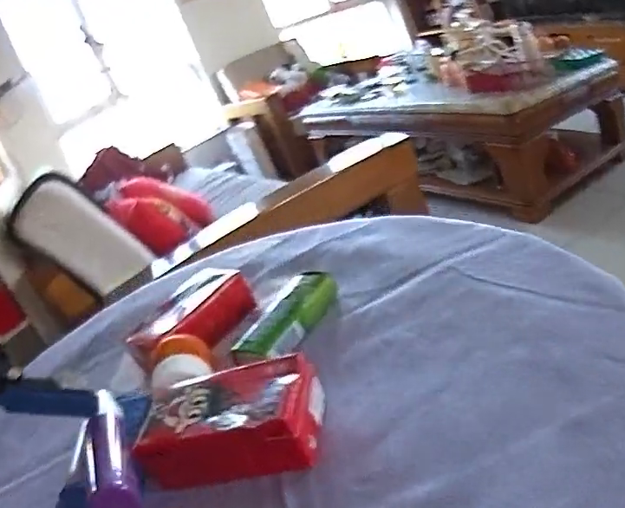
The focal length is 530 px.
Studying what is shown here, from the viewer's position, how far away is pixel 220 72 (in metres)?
3.495

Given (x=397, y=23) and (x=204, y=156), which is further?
(x=397, y=23)

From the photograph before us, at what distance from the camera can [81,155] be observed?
3.204 m

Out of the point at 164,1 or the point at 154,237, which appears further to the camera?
the point at 164,1

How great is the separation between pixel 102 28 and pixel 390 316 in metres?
3.512

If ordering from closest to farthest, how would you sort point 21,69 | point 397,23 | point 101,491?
1. point 101,491
2. point 21,69
3. point 397,23

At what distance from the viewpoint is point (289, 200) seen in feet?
3.537

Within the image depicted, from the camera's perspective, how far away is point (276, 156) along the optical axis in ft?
10.137

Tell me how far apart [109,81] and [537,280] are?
3.463m

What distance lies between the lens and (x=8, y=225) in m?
0.972

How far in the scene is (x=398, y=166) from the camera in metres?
1.185

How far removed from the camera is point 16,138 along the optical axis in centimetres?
291.5

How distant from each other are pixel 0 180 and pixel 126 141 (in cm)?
187.5

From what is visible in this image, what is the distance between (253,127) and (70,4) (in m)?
1.528

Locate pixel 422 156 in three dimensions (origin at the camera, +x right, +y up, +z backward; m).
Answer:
(0.483, 0.454, -2.367)

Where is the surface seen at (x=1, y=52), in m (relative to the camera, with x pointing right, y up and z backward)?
(-1.762, 1.275, -2.568)

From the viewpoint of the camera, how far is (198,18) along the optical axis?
3.395m

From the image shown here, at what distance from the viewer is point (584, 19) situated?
9.261 ft

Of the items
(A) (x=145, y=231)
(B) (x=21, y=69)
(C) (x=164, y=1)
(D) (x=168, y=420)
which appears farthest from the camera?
(C) (x=164, y=1)

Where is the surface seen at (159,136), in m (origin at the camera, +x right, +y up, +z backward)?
(-1.011, 0.819, -3.434)

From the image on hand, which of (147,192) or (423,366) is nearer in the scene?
(423,366)

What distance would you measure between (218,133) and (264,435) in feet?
11.324

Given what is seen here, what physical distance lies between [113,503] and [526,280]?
23.5 centimetres
